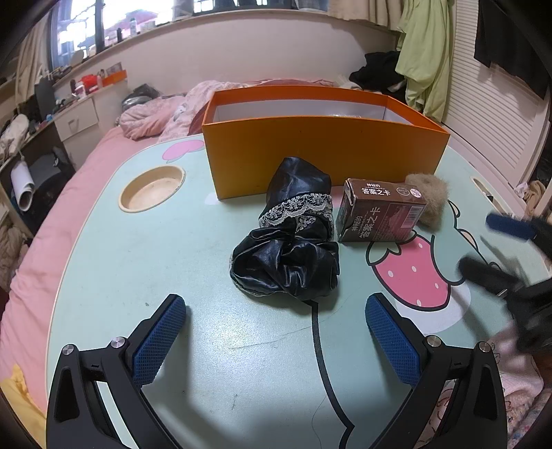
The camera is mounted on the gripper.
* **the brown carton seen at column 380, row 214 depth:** 127 mm
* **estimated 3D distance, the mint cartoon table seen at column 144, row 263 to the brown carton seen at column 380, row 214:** 167 mm
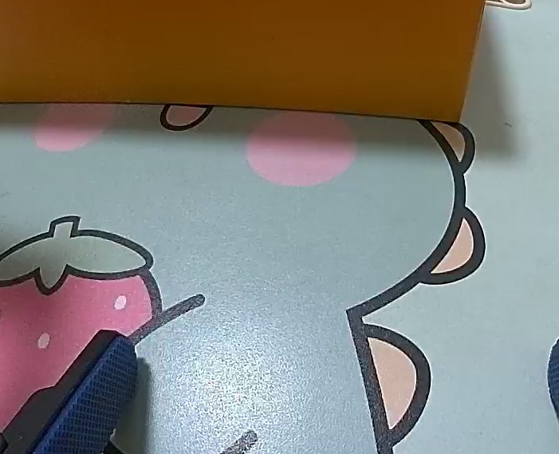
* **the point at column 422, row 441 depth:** 100 mm
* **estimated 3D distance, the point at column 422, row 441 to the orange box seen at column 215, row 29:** 131 mm
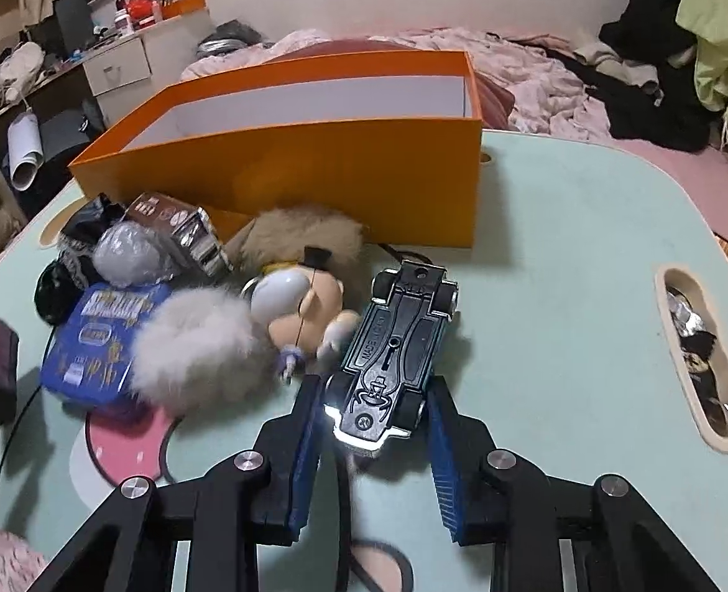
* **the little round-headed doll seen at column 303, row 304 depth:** 127 mm
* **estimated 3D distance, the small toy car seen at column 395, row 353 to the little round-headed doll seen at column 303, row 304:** 36 mm
